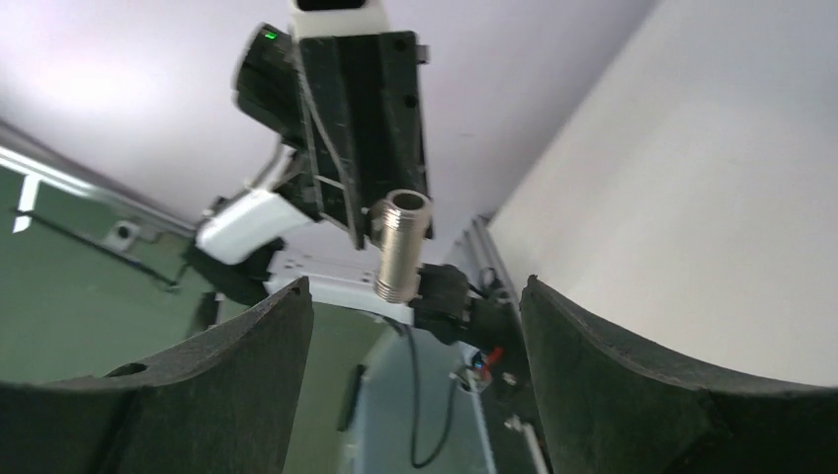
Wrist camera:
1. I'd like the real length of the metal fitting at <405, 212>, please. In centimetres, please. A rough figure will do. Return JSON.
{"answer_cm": 5}
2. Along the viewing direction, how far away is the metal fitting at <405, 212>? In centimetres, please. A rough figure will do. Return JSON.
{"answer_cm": 18}
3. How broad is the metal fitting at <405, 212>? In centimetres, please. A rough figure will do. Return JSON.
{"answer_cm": 2}
